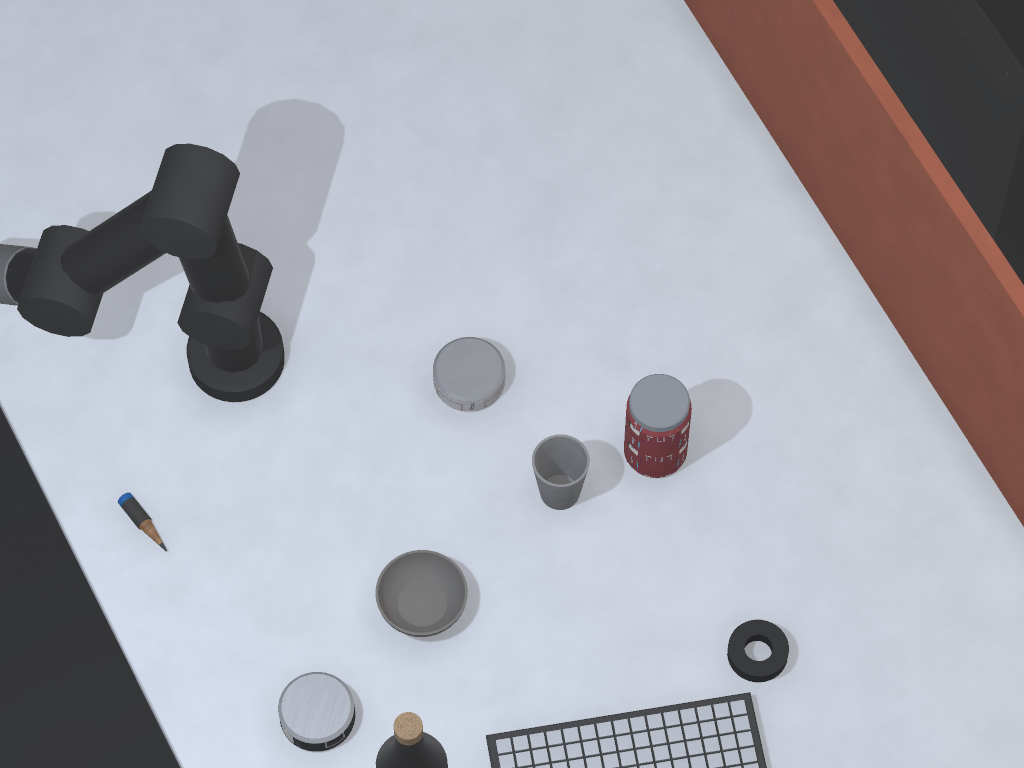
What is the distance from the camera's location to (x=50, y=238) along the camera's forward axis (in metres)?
3.578

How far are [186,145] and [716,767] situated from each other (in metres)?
0.900

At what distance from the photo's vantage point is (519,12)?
4034mm

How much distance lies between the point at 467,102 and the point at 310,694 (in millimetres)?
811

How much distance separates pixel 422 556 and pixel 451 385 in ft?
0.712

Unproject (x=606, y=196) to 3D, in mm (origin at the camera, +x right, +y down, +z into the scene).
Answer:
(115, -228, 3915)

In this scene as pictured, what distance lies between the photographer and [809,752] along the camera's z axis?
3.596 meters

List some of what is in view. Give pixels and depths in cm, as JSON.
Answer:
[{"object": "cup", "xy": [560, 470], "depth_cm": 373.7}, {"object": "marker", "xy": [139, 517], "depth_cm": 370.7}]

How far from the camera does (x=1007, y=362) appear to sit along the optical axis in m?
3.536

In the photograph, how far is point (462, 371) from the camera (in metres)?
3.771

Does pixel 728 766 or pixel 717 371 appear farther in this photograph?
pixel 717 371

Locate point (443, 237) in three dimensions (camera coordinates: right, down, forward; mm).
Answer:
(-83, -177, 3891)

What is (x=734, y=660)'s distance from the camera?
362.5cm

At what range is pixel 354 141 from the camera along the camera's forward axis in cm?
395.1

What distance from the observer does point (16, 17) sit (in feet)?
13.234

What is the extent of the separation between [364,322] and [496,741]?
1.833ft
